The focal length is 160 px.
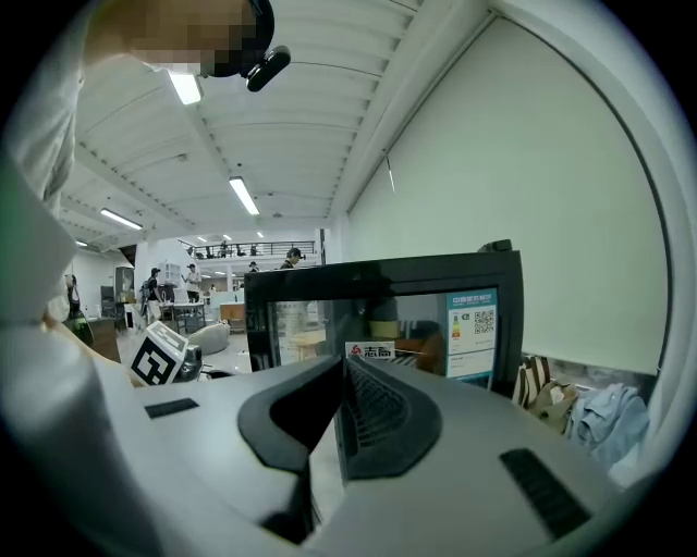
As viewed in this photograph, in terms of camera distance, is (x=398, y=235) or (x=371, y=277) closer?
(x=371, y=277)

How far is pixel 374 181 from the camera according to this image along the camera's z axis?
203.6 centimetres

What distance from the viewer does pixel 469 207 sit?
828mm

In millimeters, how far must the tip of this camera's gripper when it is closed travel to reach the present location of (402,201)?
1698

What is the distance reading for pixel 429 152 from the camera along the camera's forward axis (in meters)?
1.044

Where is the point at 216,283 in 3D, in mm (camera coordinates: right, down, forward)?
(-4269, 220, 4485)

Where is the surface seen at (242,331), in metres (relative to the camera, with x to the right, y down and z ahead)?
(-2.492, 1.289, 3.380)

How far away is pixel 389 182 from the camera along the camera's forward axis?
1.686 m

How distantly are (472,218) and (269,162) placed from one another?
258.7 centimetres

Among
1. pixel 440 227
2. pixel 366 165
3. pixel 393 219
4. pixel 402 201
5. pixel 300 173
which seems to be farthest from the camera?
pixel 300 173

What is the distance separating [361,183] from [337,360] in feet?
8.716

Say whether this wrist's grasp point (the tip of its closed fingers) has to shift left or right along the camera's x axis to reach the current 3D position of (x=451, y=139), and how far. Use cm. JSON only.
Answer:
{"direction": "right", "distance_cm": 71.6}

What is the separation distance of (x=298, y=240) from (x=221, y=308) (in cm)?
257.8

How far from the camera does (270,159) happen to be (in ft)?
6.333

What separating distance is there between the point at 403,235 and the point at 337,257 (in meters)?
2.010

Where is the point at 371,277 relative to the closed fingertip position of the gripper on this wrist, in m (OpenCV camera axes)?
(0.036, -0.051, 0.091)

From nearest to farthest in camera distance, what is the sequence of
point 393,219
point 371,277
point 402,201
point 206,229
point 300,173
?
1. point 371,277
2. point 402,201
3. point 393,219
4. point 300,173
5. point 206,229

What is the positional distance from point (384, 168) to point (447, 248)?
1.312 meters

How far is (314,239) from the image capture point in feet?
14.117

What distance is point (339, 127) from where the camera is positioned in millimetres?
1566

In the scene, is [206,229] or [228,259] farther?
[228,259]

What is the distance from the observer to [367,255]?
2459 millimetres

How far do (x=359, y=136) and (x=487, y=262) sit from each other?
225.7 centimetres

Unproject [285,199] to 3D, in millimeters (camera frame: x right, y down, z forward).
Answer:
(-1278, -1581, 3074)

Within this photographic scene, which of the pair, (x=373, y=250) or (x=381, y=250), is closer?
(x=381, y=250)

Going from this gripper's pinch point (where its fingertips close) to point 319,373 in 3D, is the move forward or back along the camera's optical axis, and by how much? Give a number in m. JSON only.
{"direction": "back", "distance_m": 0.025}

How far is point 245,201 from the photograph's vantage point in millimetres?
2356
